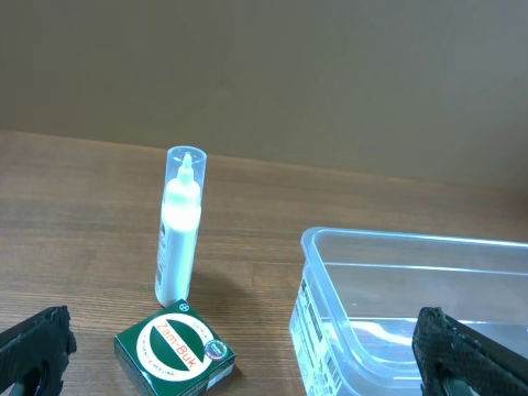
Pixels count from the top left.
How far is the container at 499,284 in front of your fingers, counting only the gripper's forward direction (cm)? Number only. Answer: 20.2
how much do we translate the arm in the plane normal to the approach direction to target the green Zam-Buk box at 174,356
Answer in cm. Answer: 4.9 to the left, 13.8 down
Would the green Zam-Buk box remain out ahead of the end effector after it moves 20 cm forward? Answer yes or no. Answer: no
